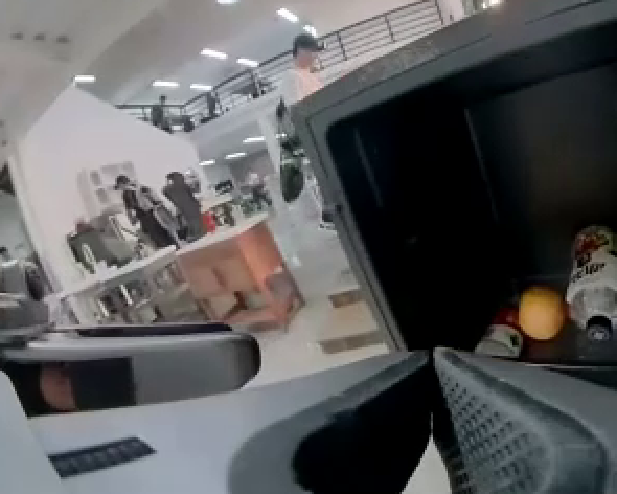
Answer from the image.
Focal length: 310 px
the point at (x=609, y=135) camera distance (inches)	12.2
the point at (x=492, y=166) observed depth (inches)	19.6
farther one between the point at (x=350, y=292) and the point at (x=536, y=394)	point at (x=350, y=292)
